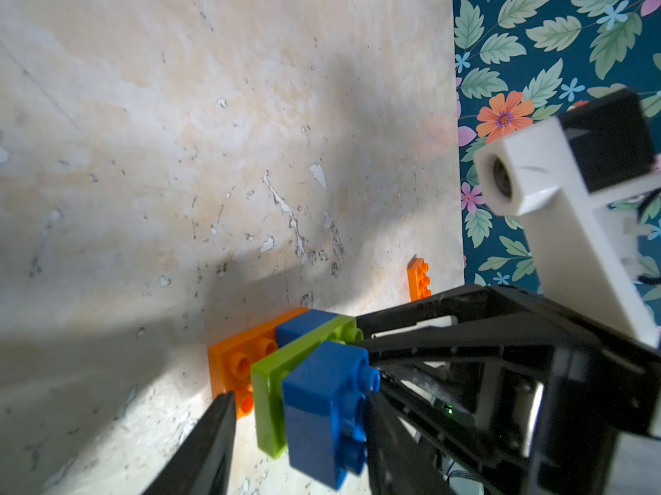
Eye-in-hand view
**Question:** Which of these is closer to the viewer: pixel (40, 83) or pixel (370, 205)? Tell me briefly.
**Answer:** Pixel (40, 83) and pixel (370, 205) differ in depth, and the closer of them is pixel (40, 83).

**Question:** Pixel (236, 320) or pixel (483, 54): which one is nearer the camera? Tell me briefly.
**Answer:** Of pixel (236, 320) and pixel (483, 54), the shallower in depth is pixel (236, 320).

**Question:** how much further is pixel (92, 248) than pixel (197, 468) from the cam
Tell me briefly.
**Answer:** The depth of pixel (92, 248) exceeds that of pixel (197, 468) by 23 millimeters.

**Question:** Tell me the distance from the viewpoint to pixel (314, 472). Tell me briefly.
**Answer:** Seen from the camera, pixel (314, 472) lies at a depth of 83 millimeters.

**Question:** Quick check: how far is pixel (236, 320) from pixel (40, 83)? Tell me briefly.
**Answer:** The estimated distance from pixel (40, 83) to pixel (236, 320) is 104 millimeters.

